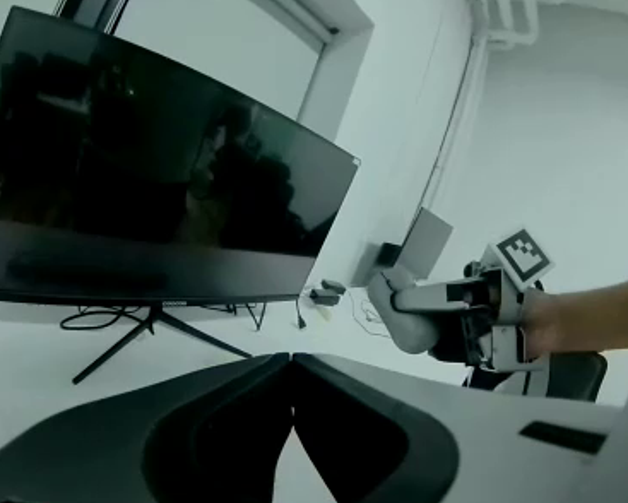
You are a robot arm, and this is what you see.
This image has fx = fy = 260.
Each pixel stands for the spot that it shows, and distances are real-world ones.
Measured point to point, pixel column 481, row 151 and pixel column 161, row 65 are 2068 mm apart.
The depth of pixel column 356, row 94 is 810 mm.
The 3D distance between pixel column 481, row 165 and pixel column 132, row 240 comes to 2091 mm.
Pixel column 447, row 183 is more remote from the camera than pixel column 161, row 65 by 1419 mm.
The photo places pixel column 481, row 165 at a depth of 1663 mm.
Of pixel column 339, row 9 and pixel column 481, row 151, the one sitting further away is pixel column 481, row 151.
In this image, the depth of pixel column 132, row 240 is roughly 305 mm.
